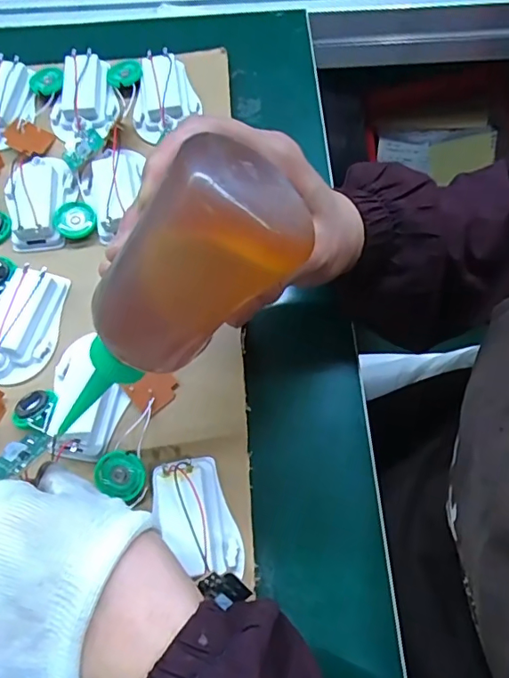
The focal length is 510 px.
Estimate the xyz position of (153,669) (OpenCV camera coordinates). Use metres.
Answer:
(-0.037, 0.122, 0.187)

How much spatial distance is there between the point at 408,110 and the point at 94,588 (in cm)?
99.0

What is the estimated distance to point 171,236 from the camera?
18.1 cm

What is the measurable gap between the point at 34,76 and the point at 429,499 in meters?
0.457

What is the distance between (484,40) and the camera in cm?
49.3

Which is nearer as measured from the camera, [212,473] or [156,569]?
[156,569]

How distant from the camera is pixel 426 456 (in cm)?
41.6

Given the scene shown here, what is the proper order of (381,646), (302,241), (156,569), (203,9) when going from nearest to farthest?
(302,241), (156,569), (381,646), (203,9)

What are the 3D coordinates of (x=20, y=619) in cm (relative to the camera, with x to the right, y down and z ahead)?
(-8.9, 10.7, 19.2)

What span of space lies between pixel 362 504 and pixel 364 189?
0.594 feet

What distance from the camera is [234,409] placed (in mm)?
306

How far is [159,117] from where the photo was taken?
380 mm

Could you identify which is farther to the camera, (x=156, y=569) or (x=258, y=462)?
(x=258, y=462)

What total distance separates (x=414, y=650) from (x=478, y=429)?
0.187 meters

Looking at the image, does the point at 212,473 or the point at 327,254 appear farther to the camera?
the point at 212,473

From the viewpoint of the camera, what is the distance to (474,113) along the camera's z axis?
94.1cm

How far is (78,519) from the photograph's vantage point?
0.685 feet

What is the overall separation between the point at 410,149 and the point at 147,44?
26.53 inches

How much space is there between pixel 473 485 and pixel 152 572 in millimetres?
150

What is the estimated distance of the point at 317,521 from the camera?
289 mm

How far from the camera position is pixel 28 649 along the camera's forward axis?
0.632 ft

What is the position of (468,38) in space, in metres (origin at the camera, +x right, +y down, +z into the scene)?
(0.208, -0.292, 0.492)

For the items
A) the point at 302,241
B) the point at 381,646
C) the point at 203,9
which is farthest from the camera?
the point at 203,9
